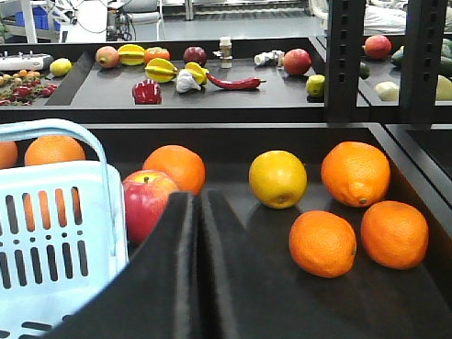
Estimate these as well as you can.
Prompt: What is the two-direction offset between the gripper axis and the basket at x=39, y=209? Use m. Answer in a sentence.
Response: The alignment correction needed for the basket at x=39, y=209 in gripper coordinates is 0.157m to the left and 0.199m down.

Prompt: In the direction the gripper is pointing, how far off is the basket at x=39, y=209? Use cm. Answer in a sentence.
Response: Moving straight along its axis, the tool tip reaches the level of the basket at x=39, y=209 after 31.5cm.

